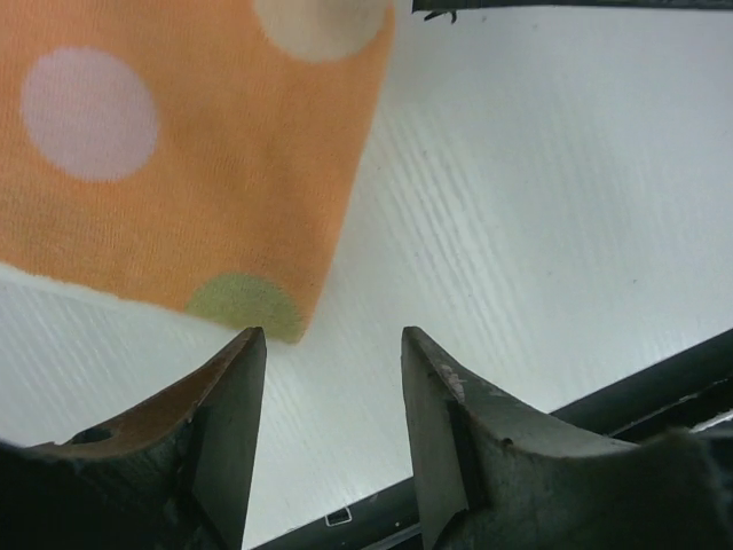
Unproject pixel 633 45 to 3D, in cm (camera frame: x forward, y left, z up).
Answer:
(20.2, -10.6, 9.2)

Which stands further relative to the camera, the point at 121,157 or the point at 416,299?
the point at 416,299

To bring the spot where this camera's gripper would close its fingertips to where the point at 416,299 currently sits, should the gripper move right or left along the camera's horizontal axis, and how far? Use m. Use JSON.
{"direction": "right", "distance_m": 0.032}

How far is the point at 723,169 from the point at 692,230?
2.8 centimetres

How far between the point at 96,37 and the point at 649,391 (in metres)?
0.28

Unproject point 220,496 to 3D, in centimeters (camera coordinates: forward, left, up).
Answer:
(9.2, 2.8, -4.2)

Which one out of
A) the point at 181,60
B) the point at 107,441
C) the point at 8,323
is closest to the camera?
the point at 107,441

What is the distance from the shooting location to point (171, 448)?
0.224 feet

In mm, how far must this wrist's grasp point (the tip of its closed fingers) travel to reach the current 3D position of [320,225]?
62

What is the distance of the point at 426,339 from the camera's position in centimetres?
13.0

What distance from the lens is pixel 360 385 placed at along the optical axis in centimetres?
22.1

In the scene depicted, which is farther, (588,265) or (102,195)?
(588,265)

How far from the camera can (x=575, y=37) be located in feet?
0.65

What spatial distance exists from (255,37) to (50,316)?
0.450 ft

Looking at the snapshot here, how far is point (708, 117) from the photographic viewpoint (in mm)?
214

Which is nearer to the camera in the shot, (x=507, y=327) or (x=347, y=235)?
(x=347, y=235)

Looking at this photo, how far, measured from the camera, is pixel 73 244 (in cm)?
18.1

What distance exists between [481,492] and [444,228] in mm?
154

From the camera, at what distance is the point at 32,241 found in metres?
0.18

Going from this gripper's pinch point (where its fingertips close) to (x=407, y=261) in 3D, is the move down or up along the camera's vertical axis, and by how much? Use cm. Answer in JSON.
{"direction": "up", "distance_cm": 2.5}

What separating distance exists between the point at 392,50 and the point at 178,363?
0.505ft

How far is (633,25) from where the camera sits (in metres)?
0.20

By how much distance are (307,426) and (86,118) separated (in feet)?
0.51

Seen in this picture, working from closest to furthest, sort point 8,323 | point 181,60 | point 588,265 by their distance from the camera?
point 181,60 → point 8,323 → point 588,265

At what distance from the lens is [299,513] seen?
0.765ft

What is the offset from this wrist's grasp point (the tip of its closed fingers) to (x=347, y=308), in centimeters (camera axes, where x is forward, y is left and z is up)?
(6.3, -0.2, 0.5)

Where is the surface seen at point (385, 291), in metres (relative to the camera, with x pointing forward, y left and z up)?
(0.212, -0.008, -0.007)
